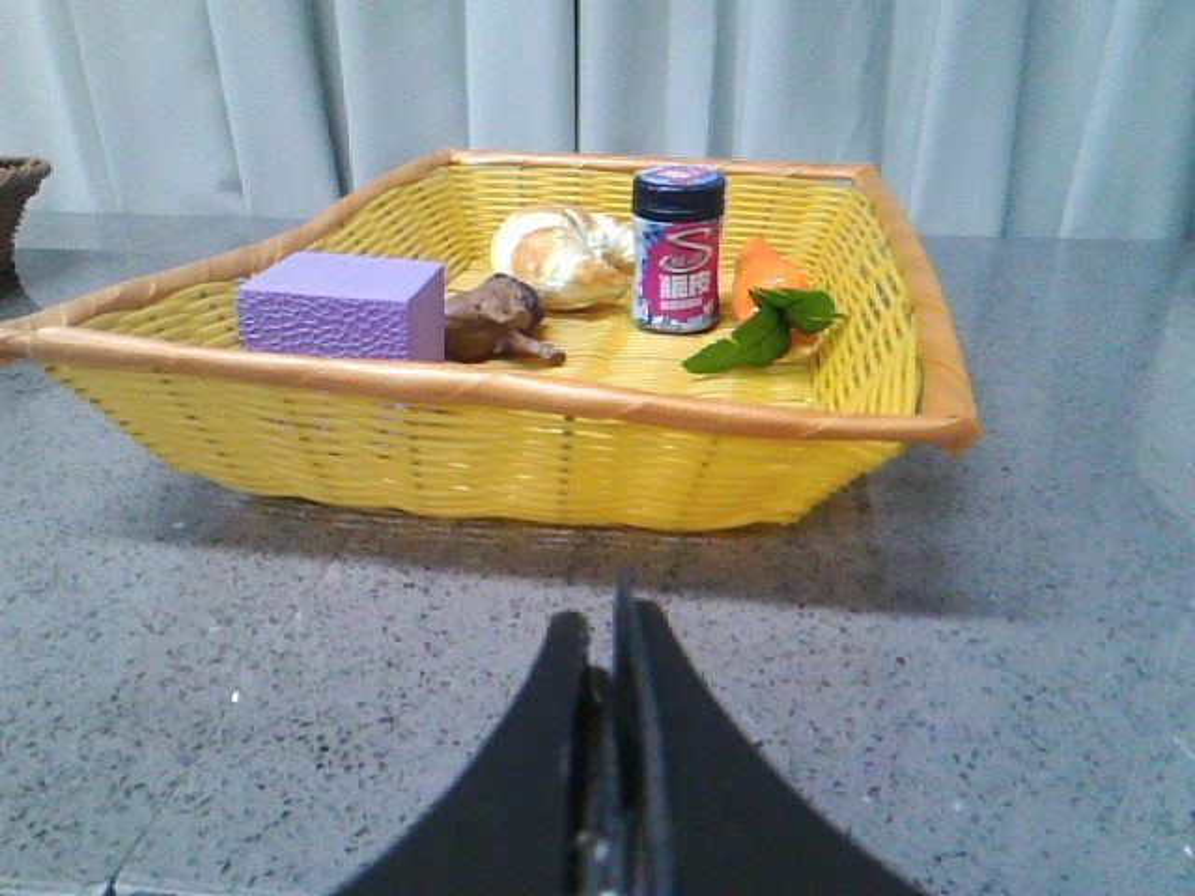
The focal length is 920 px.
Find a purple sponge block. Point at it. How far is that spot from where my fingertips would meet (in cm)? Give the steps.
Where the fingertips would meet: pixel (615, 678), depth ≈ 11.7 cm
Purple sponge block: pixel (322, 303), depth ≈ 31.9 cm
Forward = object depth − fingertip depth = 31.9 − 11.7 = 20.2 cm
Right of the fingertips ≈ -9.6 cm
Down from the fingertips ≈ -7.4 cm
Distance = √(forward² + right² + down²) = √(20.2² + (-9.6)² + (-7.4)²) = 23.6 cm
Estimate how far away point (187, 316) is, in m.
0.360
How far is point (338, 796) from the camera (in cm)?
21.3
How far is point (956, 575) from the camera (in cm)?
29.6
